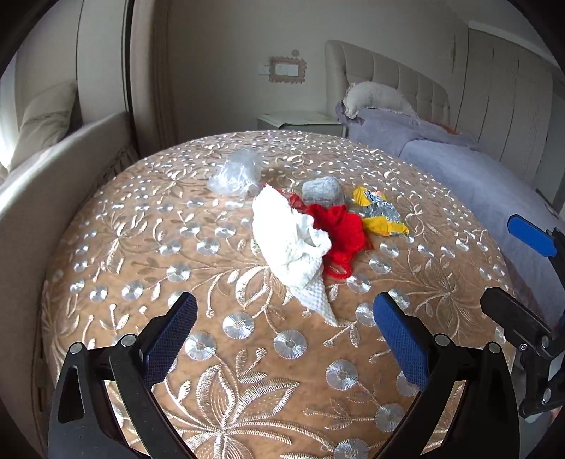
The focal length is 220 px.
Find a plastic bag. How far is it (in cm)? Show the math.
Pixel: (240, 174)
Edges: (223, 164), (257, 187)
Apparent span = sqrt((257 - 223)^2 + (187 - 164)^2) = 41 px
Physical span: about 5.3 cm
Depth = focal length * physical span / apparent span = 220 * 5.3 / 41 = 28.4 cm
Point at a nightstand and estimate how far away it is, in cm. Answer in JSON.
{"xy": [307, 121], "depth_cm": 116.6}
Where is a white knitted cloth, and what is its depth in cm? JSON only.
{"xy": [293, 249], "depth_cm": 17.8}
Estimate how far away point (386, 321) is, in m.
0.092
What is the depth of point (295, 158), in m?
0.420
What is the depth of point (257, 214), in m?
0.207
